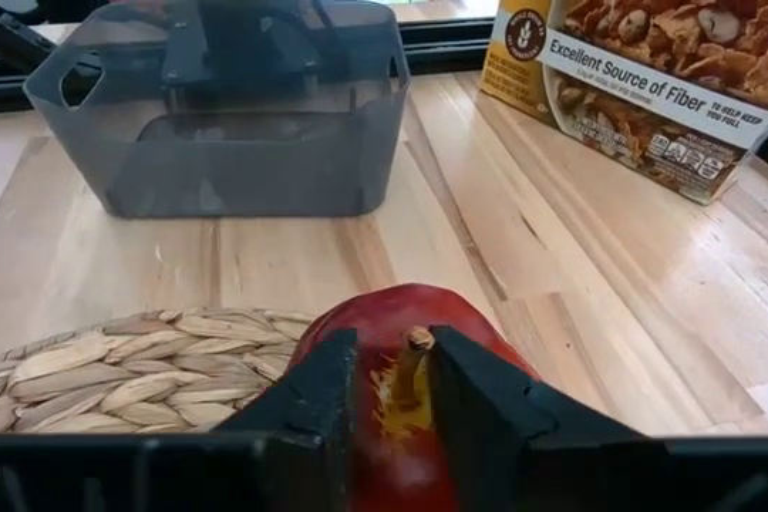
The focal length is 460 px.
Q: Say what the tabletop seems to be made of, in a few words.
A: Light-coloured wood
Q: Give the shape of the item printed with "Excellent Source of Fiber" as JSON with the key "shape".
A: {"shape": "rectangular box"}
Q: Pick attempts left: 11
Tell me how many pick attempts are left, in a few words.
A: 11 pick attempts
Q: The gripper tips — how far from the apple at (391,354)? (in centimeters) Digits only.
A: 0.5
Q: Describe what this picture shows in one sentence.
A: A dark gripper is at the stem of a red apple on a wooden surface, with a woven mat-like item to the left, a grey translucent bin behind, and a cereal box at the upper right.
